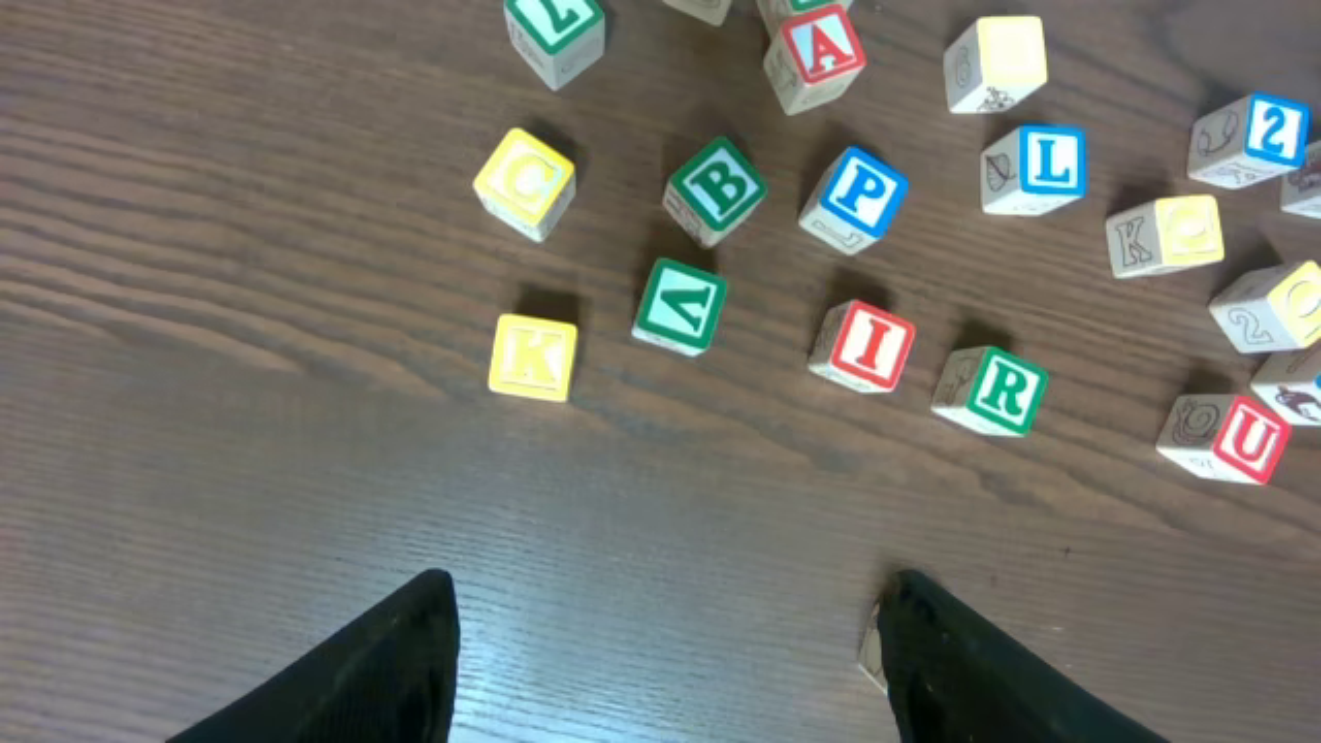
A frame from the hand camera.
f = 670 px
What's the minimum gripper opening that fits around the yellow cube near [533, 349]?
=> approximately 30 mm
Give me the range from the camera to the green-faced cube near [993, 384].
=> approximately 277 mm
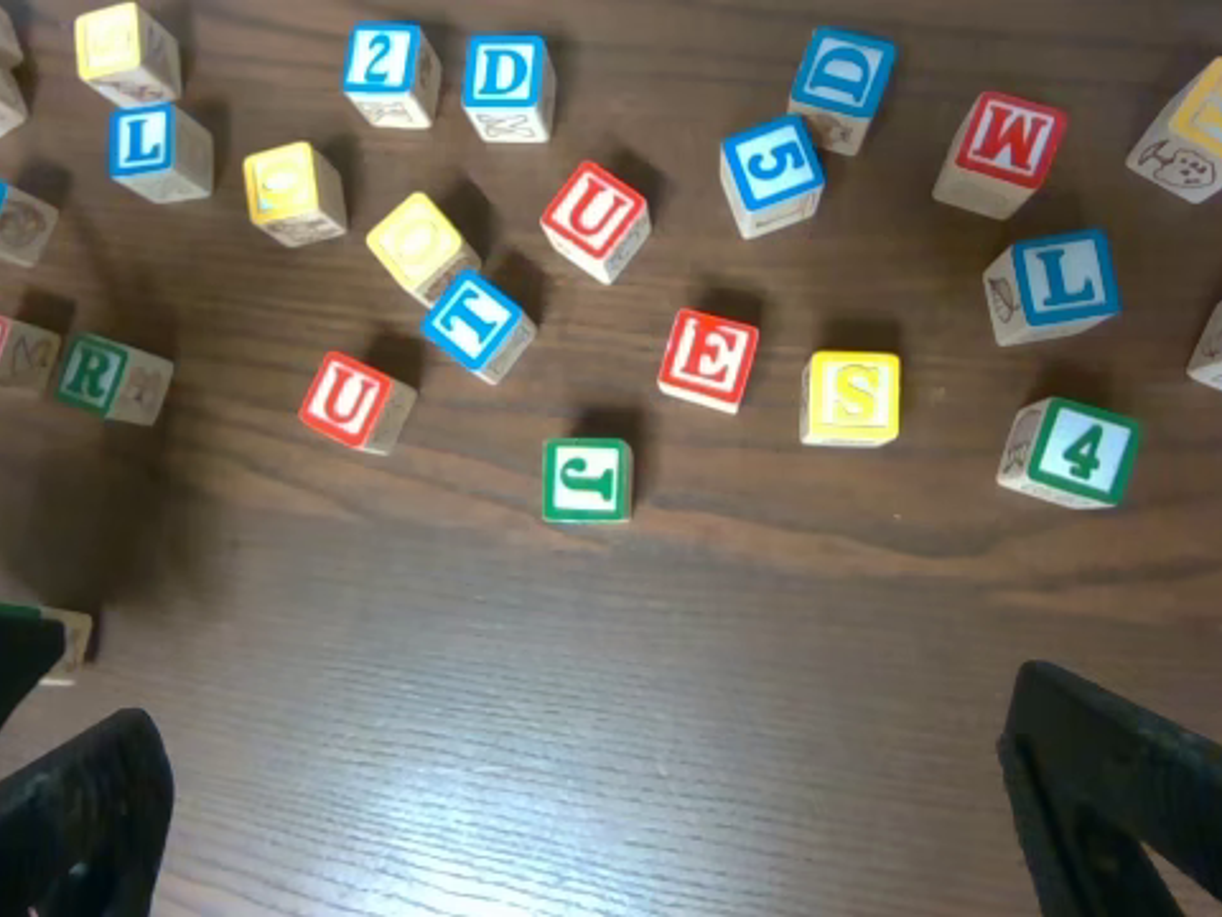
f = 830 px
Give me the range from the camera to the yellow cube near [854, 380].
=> approximately 288 mm
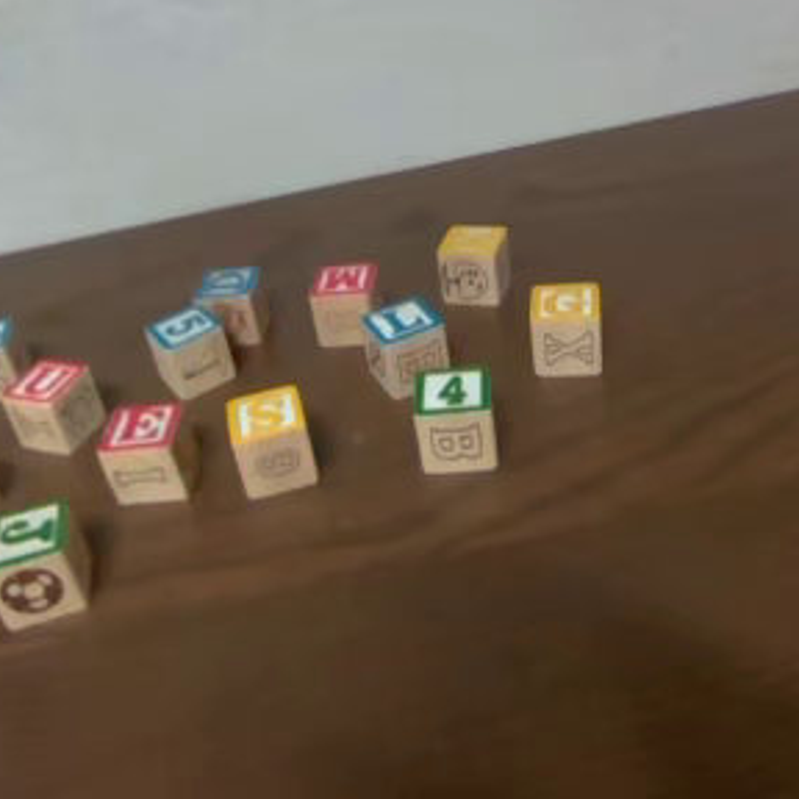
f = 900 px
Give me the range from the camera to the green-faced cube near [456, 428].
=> approximately 350 mm
